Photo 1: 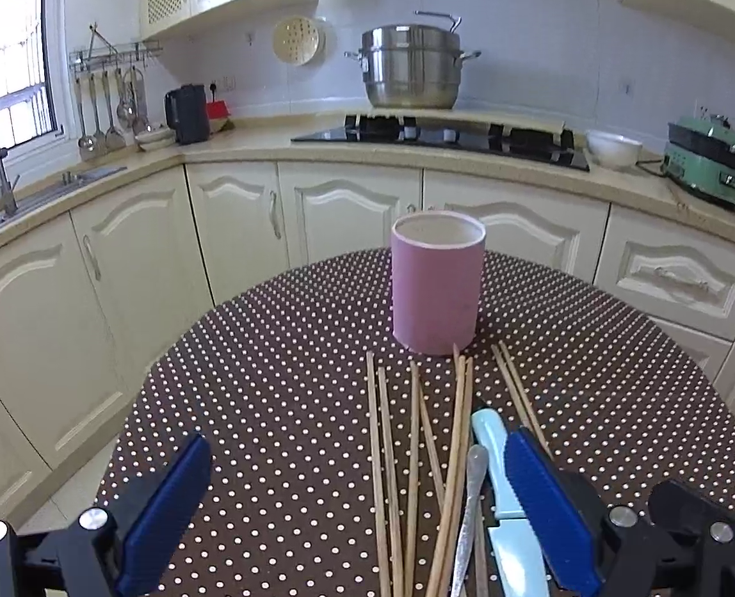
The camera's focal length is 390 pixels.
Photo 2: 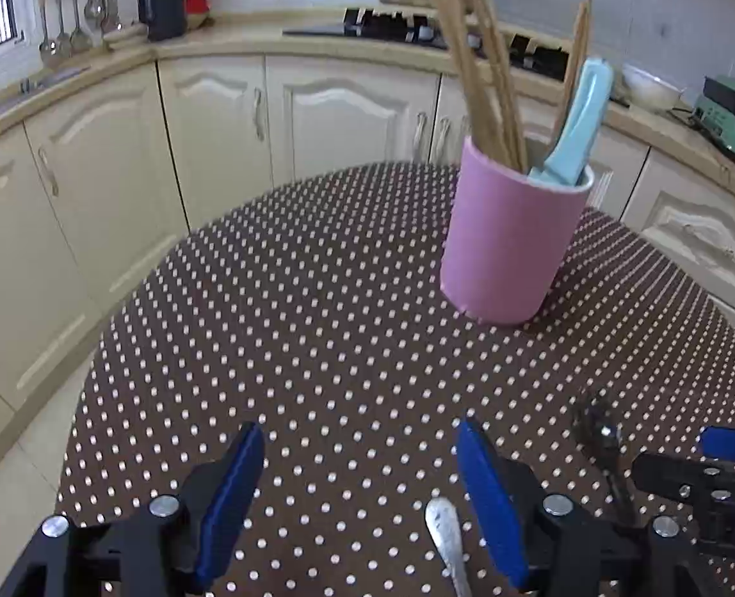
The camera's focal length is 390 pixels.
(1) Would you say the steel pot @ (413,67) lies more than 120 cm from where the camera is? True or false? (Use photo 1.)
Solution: False.
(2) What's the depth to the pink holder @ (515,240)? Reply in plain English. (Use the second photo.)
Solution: Roughly 21.4 cm from the viewpoint.
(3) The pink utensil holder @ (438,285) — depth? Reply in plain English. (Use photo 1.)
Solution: Roughly 32.1 cm.
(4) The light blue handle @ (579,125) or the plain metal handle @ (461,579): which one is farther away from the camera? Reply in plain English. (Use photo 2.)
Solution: The light blue handle is further away.
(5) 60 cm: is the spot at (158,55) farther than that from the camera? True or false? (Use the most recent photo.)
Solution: True.
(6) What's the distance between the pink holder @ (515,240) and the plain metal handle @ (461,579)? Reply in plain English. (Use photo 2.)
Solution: Roughly 18.2 cm.
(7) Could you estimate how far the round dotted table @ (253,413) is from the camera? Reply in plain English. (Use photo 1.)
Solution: Around 30.2 cm.
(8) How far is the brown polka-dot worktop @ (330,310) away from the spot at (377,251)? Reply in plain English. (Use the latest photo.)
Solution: I get 7.4 cm.
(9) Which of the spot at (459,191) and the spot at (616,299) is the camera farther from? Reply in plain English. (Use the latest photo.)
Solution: Looks like the spot at (616,299).
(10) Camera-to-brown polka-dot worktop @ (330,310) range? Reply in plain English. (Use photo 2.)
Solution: I'd estimate 26.4 cm.
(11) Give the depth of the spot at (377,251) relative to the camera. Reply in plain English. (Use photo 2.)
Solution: 31.2 cm.
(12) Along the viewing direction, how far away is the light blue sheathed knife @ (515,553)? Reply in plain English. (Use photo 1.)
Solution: 18.2 cm or so.
